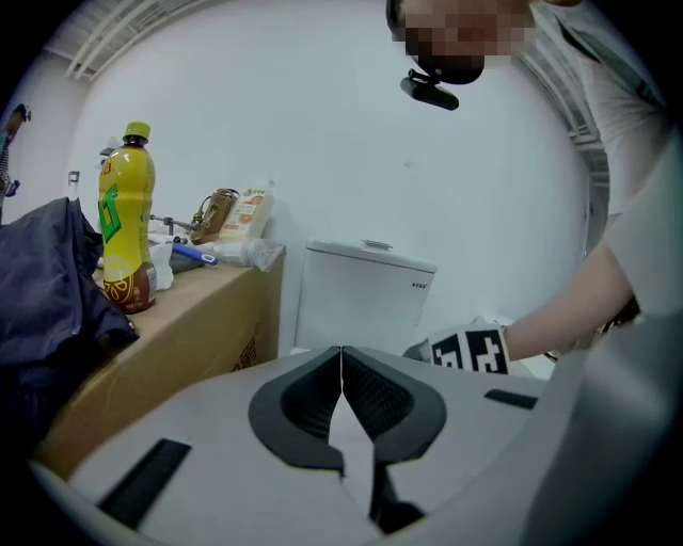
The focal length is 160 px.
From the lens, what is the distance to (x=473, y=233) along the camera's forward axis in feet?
1.935

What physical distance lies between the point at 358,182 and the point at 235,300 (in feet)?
1.699

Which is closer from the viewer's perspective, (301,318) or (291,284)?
(301,318)

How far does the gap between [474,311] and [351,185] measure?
84.9cm

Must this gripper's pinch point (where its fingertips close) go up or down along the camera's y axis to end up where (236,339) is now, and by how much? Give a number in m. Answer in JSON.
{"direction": "down", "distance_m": 0.086}

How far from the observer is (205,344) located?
18.0 cm

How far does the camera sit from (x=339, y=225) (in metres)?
0.558

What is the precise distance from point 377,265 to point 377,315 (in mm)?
141

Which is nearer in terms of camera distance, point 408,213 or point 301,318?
point 301,318

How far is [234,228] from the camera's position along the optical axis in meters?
0.362

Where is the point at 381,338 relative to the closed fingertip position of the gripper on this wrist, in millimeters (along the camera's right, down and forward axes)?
(110, 144, 337)

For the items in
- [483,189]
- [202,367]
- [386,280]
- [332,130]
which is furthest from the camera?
[483,189]

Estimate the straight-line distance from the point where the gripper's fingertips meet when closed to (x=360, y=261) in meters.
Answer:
0.282

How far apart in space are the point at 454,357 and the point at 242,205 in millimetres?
542

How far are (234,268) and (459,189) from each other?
825mm

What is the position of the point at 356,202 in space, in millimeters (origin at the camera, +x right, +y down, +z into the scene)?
(55, -247, 542)

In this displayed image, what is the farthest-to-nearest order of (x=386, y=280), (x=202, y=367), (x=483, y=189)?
(x=483, y=189), (x=386, y=280), (x=202, y=367)

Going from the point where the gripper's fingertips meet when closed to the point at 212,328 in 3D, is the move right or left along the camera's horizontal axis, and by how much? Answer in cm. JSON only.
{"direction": "left", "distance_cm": 19.9}

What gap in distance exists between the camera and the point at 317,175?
0.512m

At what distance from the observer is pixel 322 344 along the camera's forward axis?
17.45 inches

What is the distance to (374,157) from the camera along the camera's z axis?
0.505m

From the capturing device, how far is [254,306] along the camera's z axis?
36.1cm

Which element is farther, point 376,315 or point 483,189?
point 483,189

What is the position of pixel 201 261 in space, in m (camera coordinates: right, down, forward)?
(-0.272, -0.019, 0.255)

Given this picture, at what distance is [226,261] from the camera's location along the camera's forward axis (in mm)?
297

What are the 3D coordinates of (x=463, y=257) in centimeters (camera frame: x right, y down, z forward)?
(54.1, -6.3, 61.4)

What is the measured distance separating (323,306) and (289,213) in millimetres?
351
